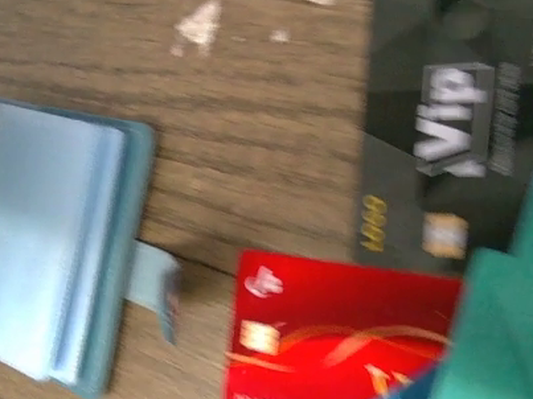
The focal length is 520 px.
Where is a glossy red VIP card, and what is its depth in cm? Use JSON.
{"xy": [328, 334], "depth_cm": 16.0}
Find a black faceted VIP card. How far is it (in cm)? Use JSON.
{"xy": [468, 37], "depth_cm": 14.2}
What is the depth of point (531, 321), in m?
0.135
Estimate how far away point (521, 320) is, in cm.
13.6
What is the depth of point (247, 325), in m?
0.171
